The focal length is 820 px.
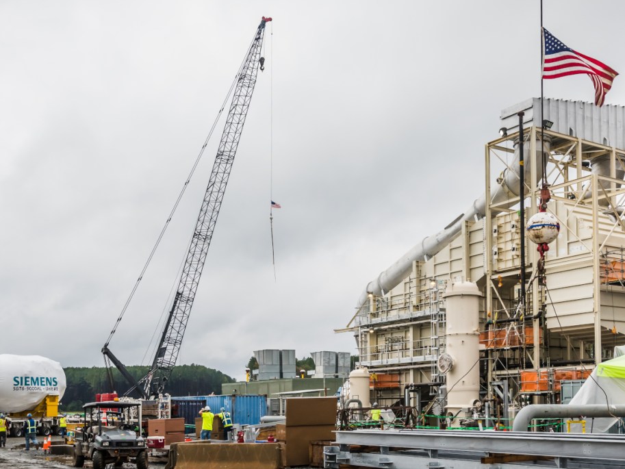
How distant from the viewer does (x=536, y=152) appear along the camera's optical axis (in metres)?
36.7

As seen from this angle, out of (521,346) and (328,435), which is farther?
(521,346)

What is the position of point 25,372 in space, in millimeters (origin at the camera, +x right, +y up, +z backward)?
(-17042, -8174, -48691)

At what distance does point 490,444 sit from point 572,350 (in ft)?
80.0

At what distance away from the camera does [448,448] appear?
14.1 meters

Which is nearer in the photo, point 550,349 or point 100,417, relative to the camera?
point 100,417

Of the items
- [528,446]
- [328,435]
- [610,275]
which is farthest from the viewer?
[610,275]

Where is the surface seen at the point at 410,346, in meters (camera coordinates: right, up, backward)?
(5.32, -6.06, -44.52)

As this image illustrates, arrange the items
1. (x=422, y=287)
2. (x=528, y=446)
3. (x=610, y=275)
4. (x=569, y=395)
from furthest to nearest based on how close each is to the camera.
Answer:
(x=422, y=287) → (x=610, y=275) → (x=569, y=395) → (x=528, y=446)

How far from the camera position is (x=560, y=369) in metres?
31.7

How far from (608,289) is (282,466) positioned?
18144 millimetres

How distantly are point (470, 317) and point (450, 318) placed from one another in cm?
82

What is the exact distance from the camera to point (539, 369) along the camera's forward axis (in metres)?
32.3

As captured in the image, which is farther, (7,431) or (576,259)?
(7,431)

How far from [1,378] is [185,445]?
95.8 ft

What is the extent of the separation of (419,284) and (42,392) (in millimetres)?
23753

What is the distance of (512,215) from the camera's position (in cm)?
3725

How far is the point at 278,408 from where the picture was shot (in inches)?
2079

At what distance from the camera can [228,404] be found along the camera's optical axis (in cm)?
4750

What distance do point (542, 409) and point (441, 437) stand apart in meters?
2.91

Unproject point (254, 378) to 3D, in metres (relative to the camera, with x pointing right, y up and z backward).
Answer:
(-5.30, -13.25, -75.54)

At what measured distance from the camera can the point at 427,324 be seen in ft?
144

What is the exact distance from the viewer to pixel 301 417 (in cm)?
2270
